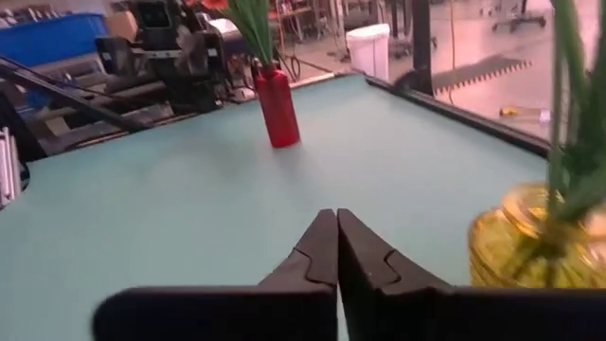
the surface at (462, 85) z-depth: 117.8 inches
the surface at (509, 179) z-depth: 12.8 inches
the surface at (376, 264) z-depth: 2.6 inches
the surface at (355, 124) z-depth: 21.7 inches
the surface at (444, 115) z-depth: 19.9 inches
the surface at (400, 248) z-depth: 10.8 inches
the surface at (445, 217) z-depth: 11.7 inches
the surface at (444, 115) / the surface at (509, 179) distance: 8.1 inches
